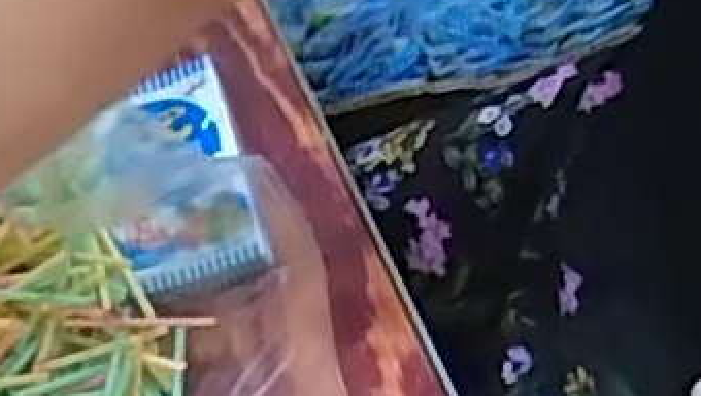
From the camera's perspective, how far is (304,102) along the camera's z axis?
23.17 inches

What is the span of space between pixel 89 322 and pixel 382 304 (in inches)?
5.20

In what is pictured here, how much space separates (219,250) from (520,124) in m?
0.175

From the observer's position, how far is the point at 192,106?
1.829 feet

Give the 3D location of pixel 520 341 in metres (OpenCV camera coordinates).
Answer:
(0.081, 0.069, 0.568)

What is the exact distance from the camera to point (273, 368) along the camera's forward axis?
1.707 ft

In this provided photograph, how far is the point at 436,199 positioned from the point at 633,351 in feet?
0.633

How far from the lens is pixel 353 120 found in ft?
2.461

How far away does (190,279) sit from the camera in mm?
531

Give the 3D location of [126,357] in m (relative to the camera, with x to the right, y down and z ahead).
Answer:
(-0.097, 0.069, 0.509)

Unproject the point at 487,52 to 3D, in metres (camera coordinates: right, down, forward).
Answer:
(0.089, -0.095, 0.778)

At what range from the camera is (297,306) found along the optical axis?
0.518 metres

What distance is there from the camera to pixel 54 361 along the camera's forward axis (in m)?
0.504

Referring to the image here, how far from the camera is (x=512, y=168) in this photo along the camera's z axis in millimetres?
593

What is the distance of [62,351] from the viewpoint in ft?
1.687

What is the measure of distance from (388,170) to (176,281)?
0.145 meters

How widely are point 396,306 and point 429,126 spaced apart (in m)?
0.131

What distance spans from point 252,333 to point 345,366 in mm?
45
